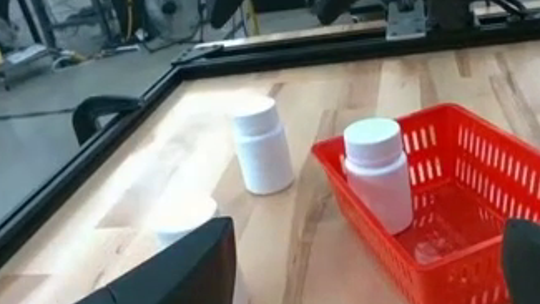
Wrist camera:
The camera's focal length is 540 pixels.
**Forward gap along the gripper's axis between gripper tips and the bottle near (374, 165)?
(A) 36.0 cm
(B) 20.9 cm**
B

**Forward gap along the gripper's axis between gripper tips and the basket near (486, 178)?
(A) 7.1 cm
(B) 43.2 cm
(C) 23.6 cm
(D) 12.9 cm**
C

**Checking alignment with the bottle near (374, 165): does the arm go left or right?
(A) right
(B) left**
A

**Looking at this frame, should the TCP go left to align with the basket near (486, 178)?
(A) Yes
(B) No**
B

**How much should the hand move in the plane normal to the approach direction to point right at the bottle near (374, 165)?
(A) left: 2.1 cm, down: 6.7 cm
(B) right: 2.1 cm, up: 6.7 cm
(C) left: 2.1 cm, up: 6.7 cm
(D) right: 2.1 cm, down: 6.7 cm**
D

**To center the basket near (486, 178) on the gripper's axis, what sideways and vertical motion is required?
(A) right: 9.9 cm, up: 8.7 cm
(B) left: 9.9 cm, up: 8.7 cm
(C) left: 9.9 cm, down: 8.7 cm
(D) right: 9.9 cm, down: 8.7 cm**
D

